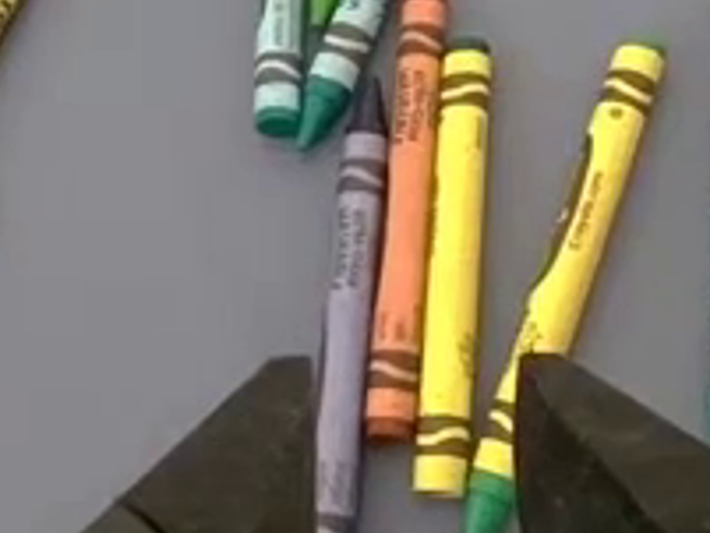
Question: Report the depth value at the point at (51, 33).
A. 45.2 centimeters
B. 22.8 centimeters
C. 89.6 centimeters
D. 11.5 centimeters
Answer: B. 22.8 centimeters

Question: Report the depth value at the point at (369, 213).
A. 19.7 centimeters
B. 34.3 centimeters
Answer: A. 19.7 centimeters

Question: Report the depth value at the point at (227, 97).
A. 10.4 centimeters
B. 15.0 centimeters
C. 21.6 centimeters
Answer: C. 21.6 centimeters

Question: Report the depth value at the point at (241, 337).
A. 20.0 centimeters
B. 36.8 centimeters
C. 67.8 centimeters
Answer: A. 20.0 centimeters

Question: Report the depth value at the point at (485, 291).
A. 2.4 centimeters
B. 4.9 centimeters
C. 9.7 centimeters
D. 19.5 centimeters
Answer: D. 19.5 centimeters

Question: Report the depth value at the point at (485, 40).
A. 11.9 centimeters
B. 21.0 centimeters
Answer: B. 21.0 centimeters

